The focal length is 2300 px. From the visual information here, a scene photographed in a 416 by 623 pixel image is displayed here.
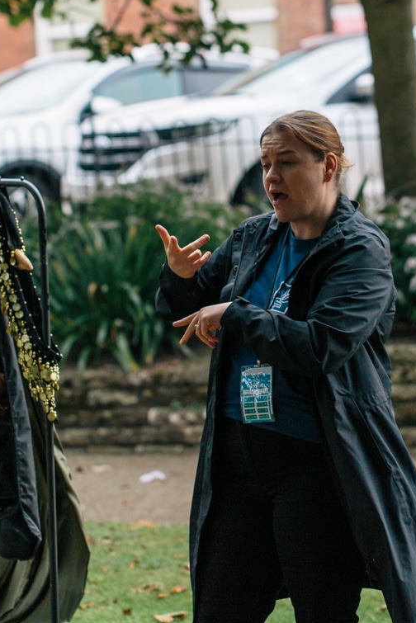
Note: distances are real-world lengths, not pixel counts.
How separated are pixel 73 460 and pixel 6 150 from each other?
5896 mm

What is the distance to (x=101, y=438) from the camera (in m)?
14.7

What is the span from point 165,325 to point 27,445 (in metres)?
9.07

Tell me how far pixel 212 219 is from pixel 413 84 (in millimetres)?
1718

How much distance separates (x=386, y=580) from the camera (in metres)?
5.26

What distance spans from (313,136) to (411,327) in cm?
947

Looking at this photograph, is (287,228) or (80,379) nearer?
(287,228)

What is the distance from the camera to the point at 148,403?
14.7 meters

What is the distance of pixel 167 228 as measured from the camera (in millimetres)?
16062

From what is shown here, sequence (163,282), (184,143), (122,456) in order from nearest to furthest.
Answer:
(163,282), (122,456), (184,143)

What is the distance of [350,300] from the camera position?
540cm

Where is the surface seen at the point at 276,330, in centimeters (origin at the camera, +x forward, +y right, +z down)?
(526, 16, 4)

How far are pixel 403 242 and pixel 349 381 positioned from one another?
9.93m

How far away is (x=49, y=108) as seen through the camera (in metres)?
22.0

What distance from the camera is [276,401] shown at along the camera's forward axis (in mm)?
5590

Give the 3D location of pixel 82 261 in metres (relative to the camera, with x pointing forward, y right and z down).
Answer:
(16.09, -0.87, -0.35)

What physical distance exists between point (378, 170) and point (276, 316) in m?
13.9

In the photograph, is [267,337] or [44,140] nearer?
[267,337]

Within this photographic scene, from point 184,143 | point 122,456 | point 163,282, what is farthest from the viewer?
point 184,143

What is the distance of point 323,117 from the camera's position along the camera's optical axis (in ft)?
19.2

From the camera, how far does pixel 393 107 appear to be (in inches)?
638

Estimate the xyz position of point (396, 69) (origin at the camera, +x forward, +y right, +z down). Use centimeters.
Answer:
(1607, 132, -169)

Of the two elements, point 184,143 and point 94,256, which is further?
point 184,143
